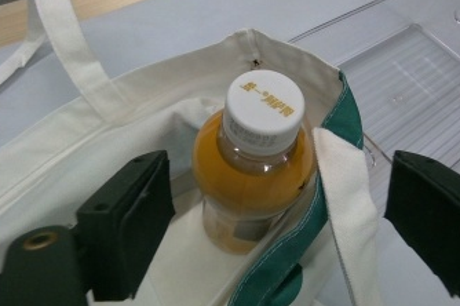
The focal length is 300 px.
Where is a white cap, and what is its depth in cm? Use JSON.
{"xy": [265, 106], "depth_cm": 10.8}
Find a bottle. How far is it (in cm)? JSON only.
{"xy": [254, 170], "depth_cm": 12.4}
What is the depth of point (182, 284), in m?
0.23
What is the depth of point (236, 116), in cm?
10.5
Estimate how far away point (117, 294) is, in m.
0.07
